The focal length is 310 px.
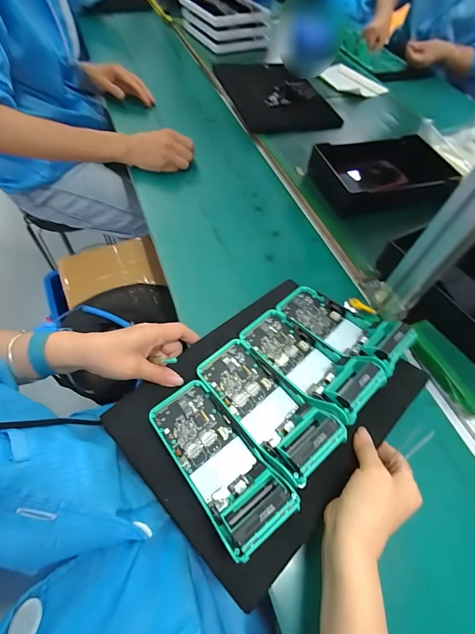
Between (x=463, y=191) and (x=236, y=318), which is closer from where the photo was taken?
(x=463, y=191)

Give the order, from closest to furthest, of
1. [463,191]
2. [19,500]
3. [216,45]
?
[19,500], [463,191], [216,45]

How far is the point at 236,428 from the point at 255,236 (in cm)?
35.5

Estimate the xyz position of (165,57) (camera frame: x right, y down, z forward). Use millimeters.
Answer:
(-219, -781, 963)

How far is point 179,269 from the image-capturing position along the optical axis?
0.570 m

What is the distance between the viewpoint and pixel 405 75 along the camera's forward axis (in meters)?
1.059

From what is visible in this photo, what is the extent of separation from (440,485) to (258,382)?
0.943 feet

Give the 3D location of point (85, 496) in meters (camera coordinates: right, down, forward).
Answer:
(-0.117, 0.138, 0.236)

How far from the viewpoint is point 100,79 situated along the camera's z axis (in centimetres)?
76.7

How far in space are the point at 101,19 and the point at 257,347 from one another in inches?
52.47

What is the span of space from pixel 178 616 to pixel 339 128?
95.8cm

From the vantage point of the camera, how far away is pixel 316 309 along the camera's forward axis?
1.550 feet

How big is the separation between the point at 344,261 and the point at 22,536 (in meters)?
0.542

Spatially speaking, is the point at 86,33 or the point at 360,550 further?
the point at 86,33

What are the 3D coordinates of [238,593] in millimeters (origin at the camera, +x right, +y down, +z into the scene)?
(1, 270, 301)

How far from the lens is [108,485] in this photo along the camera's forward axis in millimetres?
261

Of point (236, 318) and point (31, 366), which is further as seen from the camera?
point (236, 318)

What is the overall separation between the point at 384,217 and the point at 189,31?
0.933 meters

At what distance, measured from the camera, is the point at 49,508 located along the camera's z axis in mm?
209

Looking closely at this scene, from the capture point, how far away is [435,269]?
413 millimetres

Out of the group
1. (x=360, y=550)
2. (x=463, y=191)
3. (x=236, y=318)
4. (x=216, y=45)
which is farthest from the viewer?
(x=216, y=45)

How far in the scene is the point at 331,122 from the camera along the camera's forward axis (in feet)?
2.682

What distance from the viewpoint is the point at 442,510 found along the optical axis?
0.408 meters
